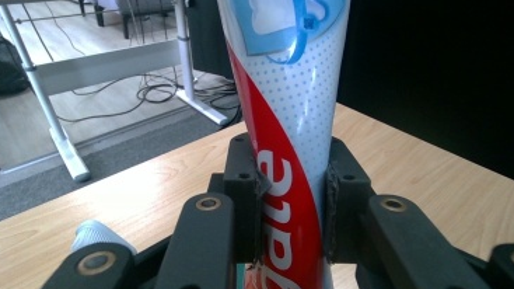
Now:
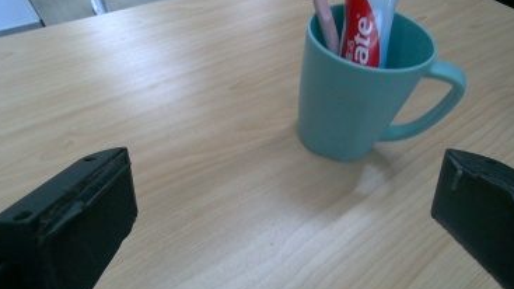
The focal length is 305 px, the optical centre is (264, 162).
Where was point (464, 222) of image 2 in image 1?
on the gripper
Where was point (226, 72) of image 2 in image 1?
out of view
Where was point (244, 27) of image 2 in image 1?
[161, 222]
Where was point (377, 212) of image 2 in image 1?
out of view
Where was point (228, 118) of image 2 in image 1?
out of view
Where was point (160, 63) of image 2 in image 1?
out of view
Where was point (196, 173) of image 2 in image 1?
out of view
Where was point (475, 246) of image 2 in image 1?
on the gripper
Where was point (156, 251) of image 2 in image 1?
out of view
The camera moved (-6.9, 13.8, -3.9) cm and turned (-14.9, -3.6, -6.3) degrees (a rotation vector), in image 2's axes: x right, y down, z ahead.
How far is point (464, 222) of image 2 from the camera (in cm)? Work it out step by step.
In image 1: it moves with the camera, so can't triangulate
Estimated depth ≈ 8.1 cm
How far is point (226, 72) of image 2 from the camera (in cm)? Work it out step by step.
In image 1: out of view, so can't triangulate
Estimated depth ≈ 33.1 cm
